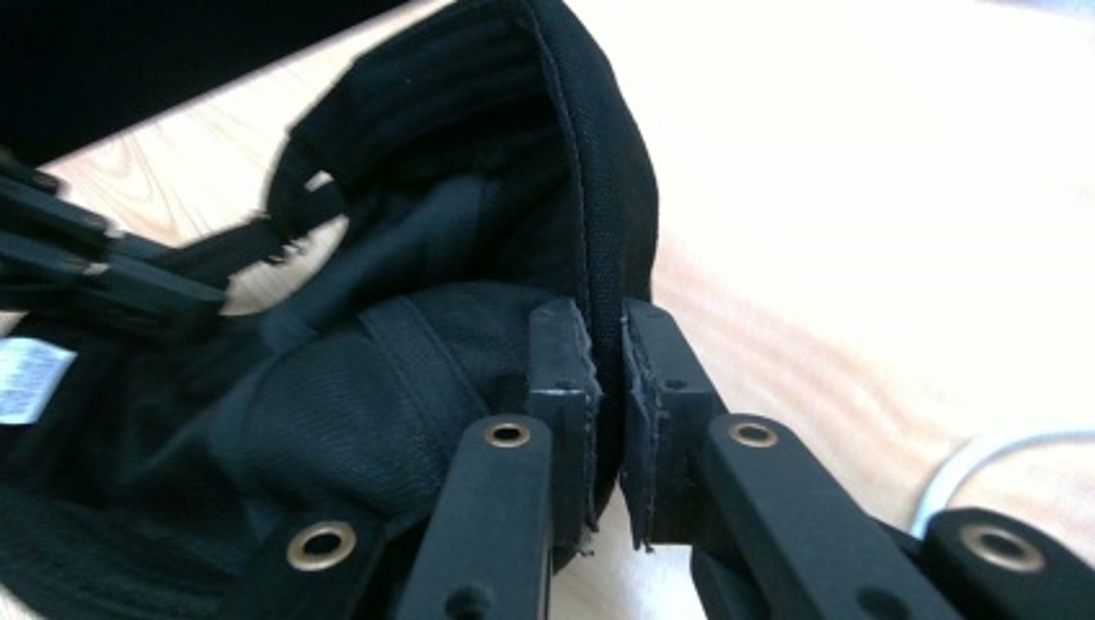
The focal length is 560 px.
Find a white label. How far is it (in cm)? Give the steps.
Pixel: (34, 362)
Opposite edges: (37, 342), (37, 419)
Apparent size = 419 - 342 = 77 px
True size ≈ 2.3 cm
Depth = focal length * true size / apparent size = 560 * 2.3 / 77 = 16.7 cm
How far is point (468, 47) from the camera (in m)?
0.167
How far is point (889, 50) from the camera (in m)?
0.346
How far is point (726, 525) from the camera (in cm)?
6.4
